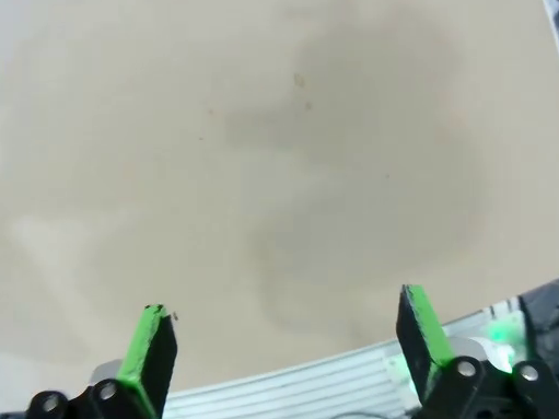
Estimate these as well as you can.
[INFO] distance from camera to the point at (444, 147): 33.5 cm
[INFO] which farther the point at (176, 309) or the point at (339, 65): The point at (176, 309)
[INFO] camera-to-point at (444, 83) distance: 31.2 cm
